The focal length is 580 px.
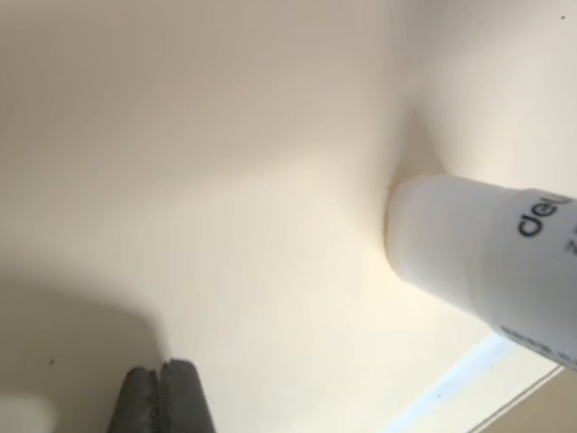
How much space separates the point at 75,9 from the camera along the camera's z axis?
0.083 m

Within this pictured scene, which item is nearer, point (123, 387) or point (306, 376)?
point (123, 387)

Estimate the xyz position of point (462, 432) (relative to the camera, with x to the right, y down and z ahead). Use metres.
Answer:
(0.035, 0.042, 0.151)

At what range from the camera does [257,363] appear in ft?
0.379

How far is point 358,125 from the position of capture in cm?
12.0

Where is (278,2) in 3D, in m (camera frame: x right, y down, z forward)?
(-0.002, -0.037, 0.105)

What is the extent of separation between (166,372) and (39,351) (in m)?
0.020

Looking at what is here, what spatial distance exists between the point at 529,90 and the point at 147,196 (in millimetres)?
99

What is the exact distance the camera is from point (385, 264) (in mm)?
130

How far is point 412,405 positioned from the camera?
0.463 ft

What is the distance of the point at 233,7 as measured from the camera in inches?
3.91

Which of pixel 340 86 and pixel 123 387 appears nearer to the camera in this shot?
pixel 123 387

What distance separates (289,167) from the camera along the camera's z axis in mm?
112

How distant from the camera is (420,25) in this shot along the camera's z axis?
0.414 feet

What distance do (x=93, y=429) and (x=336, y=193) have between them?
0.194 feet

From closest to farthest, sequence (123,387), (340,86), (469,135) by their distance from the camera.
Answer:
(123,387) → (340,86) → (469,135)

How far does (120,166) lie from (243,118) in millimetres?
25

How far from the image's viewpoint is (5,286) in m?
0.085

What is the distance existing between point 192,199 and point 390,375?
0.195 feet

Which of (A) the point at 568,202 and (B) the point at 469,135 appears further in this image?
(B) the point at 469,135

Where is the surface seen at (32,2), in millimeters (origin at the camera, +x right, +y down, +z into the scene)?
(-39, -30, 79)

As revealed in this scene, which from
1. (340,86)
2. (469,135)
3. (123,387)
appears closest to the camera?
(123,387)

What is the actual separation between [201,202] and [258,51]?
2.8cm
